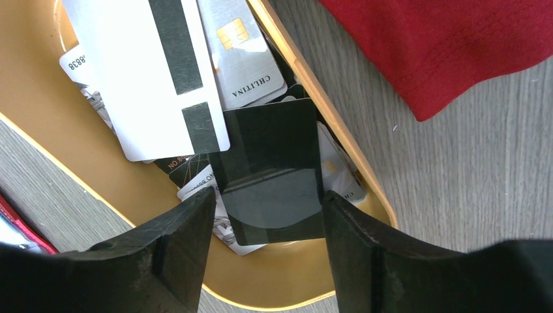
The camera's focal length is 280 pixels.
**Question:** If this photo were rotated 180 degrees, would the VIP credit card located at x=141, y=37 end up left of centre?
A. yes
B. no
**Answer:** B.

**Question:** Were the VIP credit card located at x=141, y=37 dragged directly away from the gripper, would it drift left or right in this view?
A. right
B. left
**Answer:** B.

